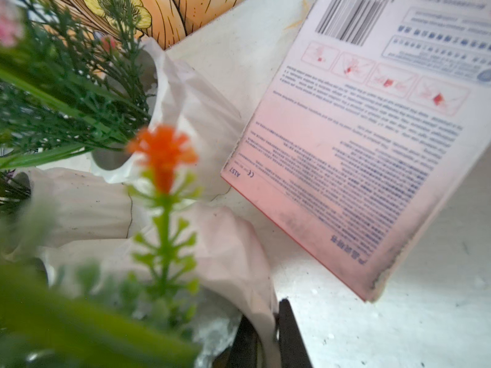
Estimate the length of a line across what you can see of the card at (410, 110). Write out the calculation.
True size: about 10.2 cm
Endpoints: (300, 29), (478, 160)
Size in the image = sqrt((478 - 300)^2 + (160 - 29)^2) = 221 px
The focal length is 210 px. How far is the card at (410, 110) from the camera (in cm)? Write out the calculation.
Distance from the camera = focal length * true size / size in the image = 210 * 10.2 / 221 = 9.7 cm
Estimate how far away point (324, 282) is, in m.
0.13
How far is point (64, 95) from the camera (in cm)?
8.7
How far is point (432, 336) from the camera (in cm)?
10.8
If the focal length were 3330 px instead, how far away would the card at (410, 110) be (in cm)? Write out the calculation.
Distance from the camera = focal length * true size / size in the image = 3330 * 10.2 / 221 = 153.7 cm
